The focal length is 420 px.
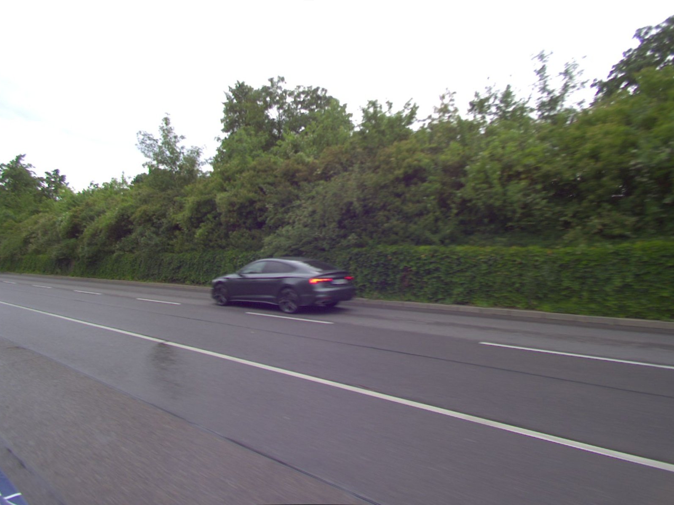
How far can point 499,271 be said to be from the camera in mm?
10764

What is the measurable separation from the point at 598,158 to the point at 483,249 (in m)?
3.37

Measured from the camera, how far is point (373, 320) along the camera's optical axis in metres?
9.58

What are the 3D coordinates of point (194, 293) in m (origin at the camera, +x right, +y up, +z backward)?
(-6.00, -1.67, -17.34)

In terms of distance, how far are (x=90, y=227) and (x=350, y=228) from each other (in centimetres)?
2270

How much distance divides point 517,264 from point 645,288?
8.07 ft

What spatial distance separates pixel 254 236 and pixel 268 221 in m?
1.08

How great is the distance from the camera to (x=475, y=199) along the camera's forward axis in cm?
1167

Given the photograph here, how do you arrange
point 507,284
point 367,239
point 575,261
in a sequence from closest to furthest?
point 575,261 < point 507,284 < point 367,239

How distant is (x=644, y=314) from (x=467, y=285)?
11.9 feet

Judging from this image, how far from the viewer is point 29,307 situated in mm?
12881

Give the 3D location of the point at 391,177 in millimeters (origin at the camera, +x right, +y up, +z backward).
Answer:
(1698, 2312, -13468)

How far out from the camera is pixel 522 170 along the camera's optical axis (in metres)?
11.2

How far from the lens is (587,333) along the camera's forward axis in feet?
26.0

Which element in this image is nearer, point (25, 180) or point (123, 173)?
point (123, 173)

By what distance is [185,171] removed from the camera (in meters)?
23.3

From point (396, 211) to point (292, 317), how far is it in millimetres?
5283

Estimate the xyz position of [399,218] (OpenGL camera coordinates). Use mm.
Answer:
(1919, 1028, -13048)

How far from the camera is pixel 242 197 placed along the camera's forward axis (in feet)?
57.8

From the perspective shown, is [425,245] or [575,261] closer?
[575,261]

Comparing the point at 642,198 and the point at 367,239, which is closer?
the point at 642,198

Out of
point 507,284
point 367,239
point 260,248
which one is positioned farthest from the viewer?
point 260,248

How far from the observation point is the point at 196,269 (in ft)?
61.5
